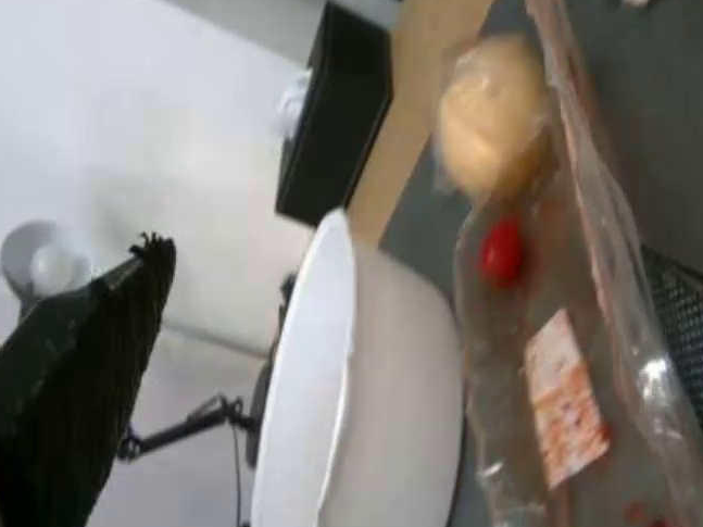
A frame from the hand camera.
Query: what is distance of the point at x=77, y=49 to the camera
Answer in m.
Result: Approximately 0.744 m.
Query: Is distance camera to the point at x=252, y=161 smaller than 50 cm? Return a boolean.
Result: False
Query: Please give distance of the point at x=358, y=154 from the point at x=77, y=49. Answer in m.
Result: Approximately 0.417 m.
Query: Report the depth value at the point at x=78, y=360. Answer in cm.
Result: Approximately 8.9 cm.
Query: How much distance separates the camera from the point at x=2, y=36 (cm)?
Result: Approximately 72.7 cm.
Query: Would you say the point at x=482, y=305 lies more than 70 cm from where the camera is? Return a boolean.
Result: False
